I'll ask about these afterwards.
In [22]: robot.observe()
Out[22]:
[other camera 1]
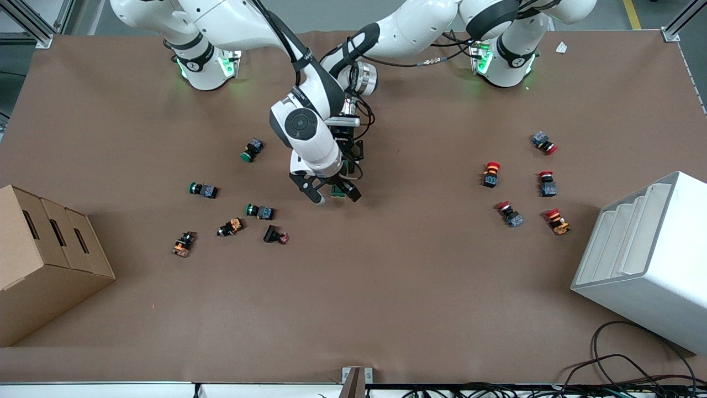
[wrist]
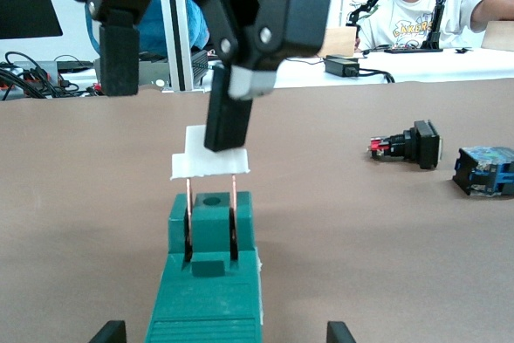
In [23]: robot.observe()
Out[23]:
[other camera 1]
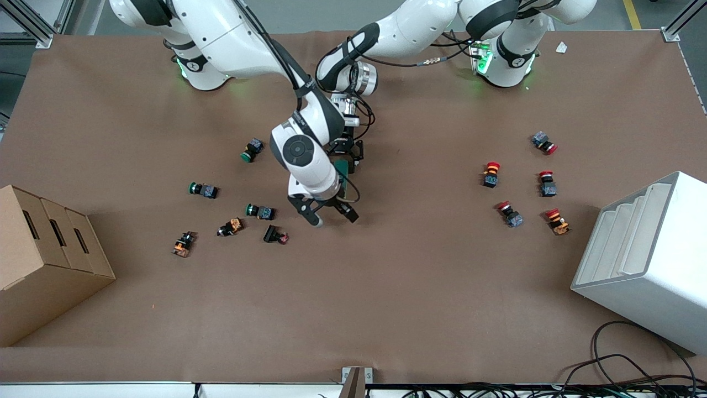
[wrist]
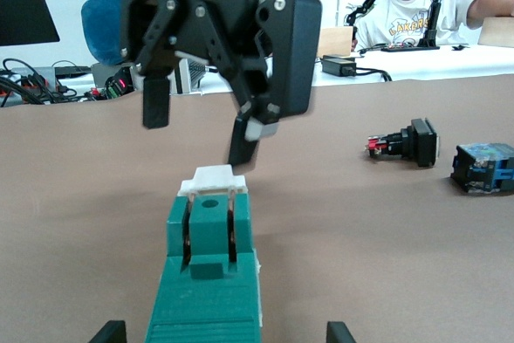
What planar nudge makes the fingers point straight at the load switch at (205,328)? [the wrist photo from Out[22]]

0.5 cm to the left / 2.3 cm up.

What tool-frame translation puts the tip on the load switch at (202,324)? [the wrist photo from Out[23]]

0.6 cm to the left / 2.3 cm up / 3.5 cm back.

